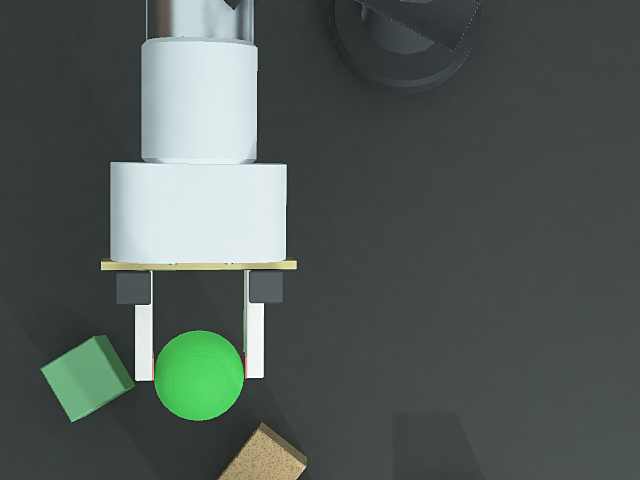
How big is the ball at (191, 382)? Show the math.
Physical span ≈ 5.5 cm
Endpoints: (167, 407), (230, 344)
Span in pixels = √((230 - 167)² + (407 - 344)²) = 89 px
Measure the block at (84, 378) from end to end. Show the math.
Physical span ≈ 5.4 cm
Endpoints: (56, 395), (119, 358)
Span in pixels = √((119 - 56)² + (395 - 358)²) = 73 px
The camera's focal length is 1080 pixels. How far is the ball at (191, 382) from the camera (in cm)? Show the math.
Distance from the camera = focal length × physical span / span in pixels = 1080 × 5.5 / 89 = 66.7 cm
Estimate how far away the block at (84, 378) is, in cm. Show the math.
Distance from the camera = focal length × physical span / span in pixels = 1080 × 5.4 / 73 = 79.9 cm
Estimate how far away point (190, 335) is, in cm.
67.5
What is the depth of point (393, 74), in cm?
79.1
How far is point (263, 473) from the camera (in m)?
0.76
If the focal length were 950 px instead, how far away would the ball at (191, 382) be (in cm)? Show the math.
Distance from the camera = focal length × physical span / span in pixels = 950 × 5.5 / 89 = 58.7 cm
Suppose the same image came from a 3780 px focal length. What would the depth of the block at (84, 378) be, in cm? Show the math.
Distance from the camera = focal length × physical span / span in pixels = 3780 × 5.4 / 73 = 279.6 cm
